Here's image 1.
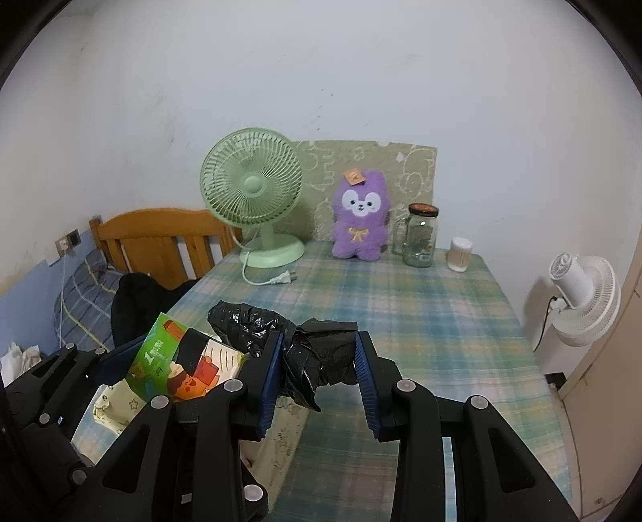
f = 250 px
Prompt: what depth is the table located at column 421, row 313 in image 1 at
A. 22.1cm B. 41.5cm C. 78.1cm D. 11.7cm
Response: B

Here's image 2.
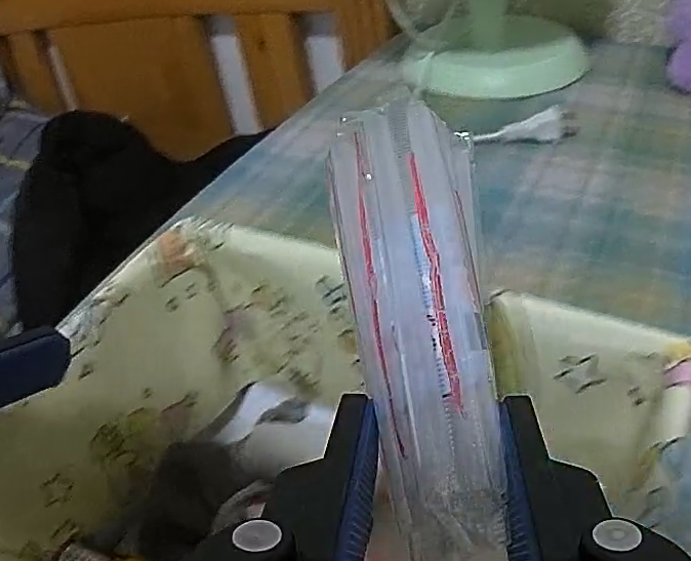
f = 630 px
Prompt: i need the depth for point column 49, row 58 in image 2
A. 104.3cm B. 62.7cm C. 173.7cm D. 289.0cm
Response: A

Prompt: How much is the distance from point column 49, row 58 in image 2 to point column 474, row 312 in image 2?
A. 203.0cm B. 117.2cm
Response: B

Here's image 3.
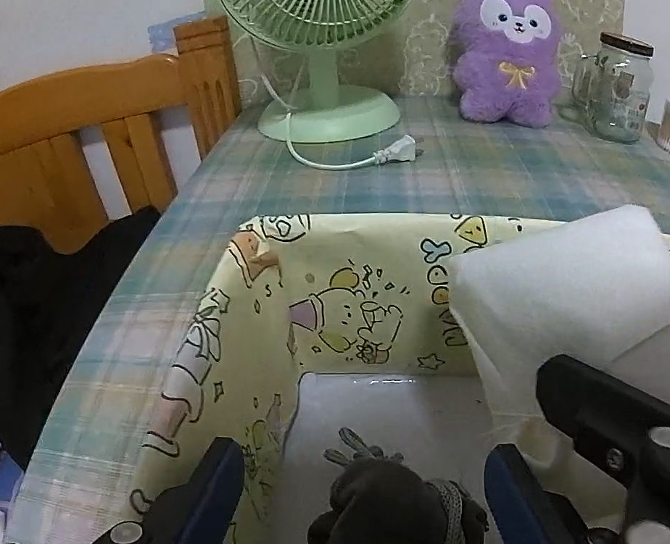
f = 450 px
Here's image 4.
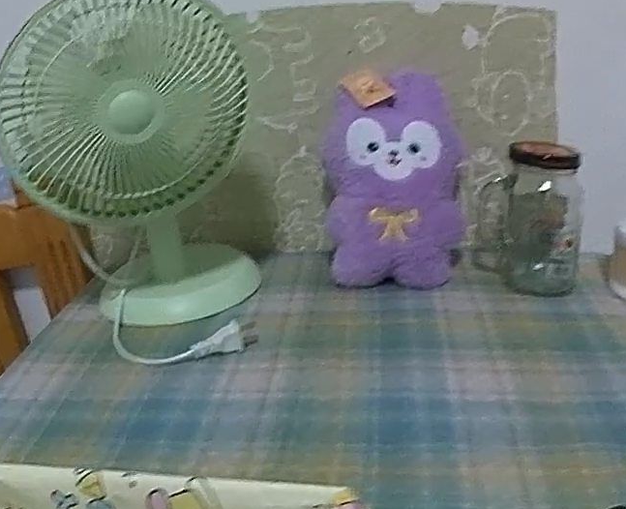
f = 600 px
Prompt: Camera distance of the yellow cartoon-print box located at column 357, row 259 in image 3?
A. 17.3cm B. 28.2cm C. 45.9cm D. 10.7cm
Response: A

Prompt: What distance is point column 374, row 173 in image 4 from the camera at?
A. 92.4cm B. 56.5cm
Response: B

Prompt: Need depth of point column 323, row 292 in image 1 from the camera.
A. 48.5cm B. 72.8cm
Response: A

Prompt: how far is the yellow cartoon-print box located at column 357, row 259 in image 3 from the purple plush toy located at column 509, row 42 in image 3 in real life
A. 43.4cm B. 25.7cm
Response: A

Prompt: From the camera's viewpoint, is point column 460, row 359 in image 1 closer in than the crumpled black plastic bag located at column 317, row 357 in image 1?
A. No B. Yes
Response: A

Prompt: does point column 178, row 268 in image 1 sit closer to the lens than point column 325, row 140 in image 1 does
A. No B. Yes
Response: A

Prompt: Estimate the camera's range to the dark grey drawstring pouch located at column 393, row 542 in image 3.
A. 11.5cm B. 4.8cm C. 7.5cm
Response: A

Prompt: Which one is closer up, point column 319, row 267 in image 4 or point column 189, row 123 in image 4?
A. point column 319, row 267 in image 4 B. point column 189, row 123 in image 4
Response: B

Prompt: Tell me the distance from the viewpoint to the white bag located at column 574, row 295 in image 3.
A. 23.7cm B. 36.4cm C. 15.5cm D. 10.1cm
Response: D

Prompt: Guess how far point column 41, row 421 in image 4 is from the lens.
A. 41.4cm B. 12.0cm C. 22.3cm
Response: A

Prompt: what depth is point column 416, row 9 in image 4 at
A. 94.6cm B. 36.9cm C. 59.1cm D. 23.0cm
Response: C

